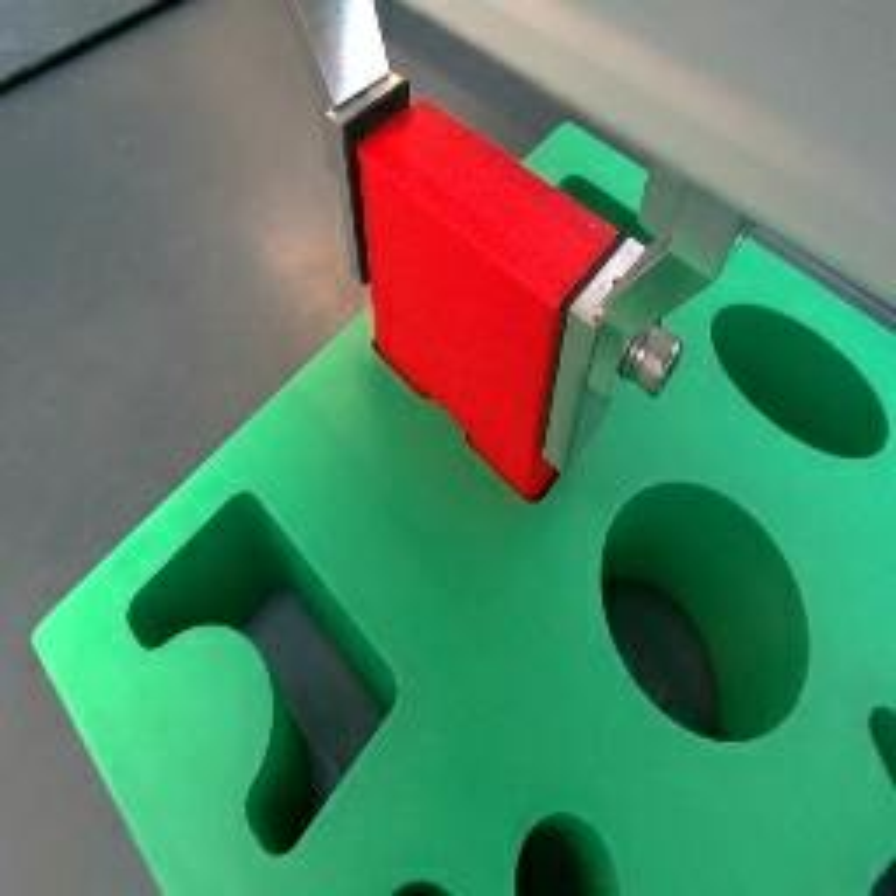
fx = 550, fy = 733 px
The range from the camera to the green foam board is 12.0 cm.
